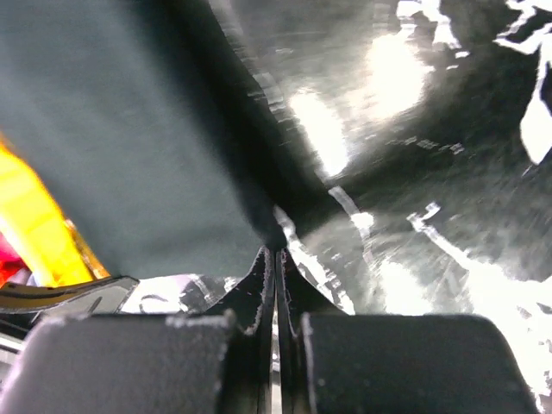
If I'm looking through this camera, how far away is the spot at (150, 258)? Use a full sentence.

The spot at (150, 258) is at a depth of 28.1 cm.

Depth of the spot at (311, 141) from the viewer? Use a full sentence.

The estimated depth of the spot at (311, 141) from the camera is 12.9 cm.

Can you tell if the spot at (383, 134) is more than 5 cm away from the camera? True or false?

true

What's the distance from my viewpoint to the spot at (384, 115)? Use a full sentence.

In this image, the depth of the spot at (384, 115) is roughly 10.5 cm.

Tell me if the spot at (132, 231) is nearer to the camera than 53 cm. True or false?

true

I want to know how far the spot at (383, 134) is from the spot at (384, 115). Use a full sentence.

The actual distance between the spot at (383, 134) and the spot at (384, 115) is close to 0.6 cm.

